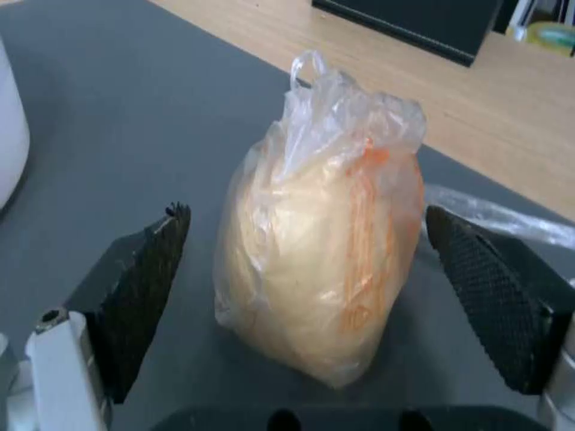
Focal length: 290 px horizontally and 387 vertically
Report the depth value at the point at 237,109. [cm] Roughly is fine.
approximately 21cm
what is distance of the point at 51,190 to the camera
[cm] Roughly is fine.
approximately 16cm
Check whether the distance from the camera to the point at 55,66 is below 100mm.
no
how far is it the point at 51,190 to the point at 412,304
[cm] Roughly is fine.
approximately 20cm
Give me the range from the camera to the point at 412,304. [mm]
approximately 132mm
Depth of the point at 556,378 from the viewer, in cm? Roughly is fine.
approximately 7cm
